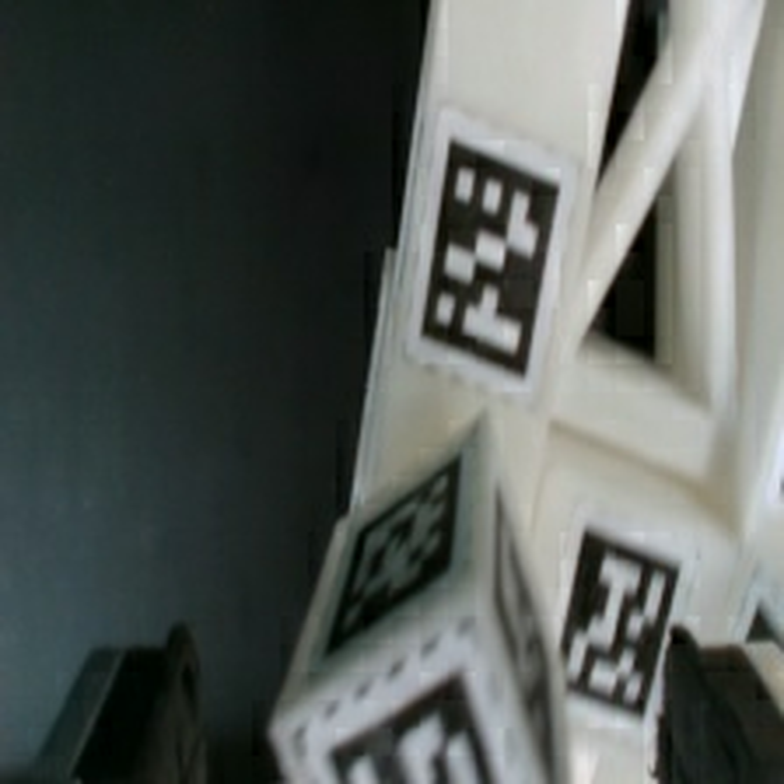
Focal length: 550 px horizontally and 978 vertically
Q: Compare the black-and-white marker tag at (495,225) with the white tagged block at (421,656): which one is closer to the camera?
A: Of the black-and-white marker tag at (495,225) and the white tagged block at (421,656), the one in front from the camera's view is the white tagged block.
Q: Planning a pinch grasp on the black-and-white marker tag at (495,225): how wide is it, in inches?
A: The true width of the black-and-white marker tag at (495,225) is 1.0 in.
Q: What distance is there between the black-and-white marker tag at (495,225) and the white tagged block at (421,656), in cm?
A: The black-and-white marker tag at (495,225) and the white tagged block at (421,656) sit about 4.7 cm from each other.
